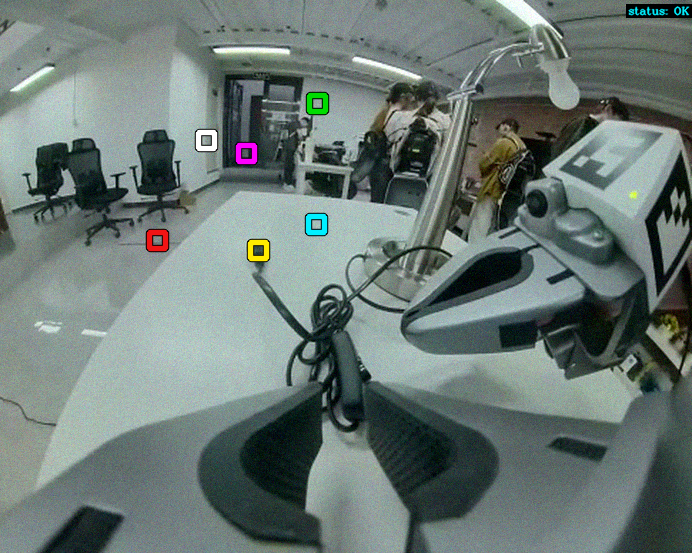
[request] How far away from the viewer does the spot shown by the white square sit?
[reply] approximately 3.35 m
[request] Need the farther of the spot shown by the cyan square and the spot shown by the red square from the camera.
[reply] the spot shown by the red square
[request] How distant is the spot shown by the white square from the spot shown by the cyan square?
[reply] approximately 4.70 m
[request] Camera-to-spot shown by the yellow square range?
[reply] approximately 0.26 m
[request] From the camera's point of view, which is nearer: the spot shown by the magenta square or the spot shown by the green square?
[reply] the spot shown by the green square
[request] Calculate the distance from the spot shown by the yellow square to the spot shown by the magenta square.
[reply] approximately 5.65 m
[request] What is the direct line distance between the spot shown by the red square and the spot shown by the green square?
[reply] approximately 4.17 m
